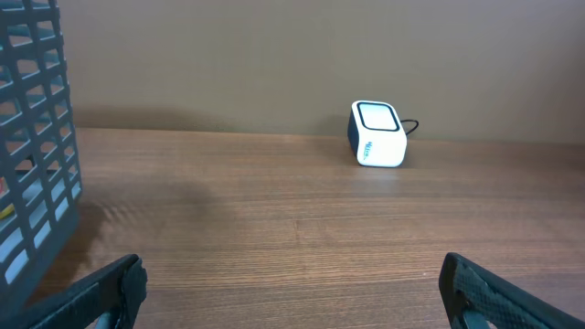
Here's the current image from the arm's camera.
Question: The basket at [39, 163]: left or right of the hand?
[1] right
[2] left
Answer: [2]

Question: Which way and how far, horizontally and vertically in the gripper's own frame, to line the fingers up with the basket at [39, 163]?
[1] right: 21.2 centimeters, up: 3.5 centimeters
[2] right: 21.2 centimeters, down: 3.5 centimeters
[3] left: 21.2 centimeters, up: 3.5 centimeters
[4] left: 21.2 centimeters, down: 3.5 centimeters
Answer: [4]

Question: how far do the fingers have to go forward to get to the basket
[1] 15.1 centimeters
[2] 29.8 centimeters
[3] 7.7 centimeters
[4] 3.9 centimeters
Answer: [1]

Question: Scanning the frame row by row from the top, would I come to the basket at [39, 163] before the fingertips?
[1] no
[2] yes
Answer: [2]

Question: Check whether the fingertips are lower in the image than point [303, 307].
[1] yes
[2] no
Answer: [2]

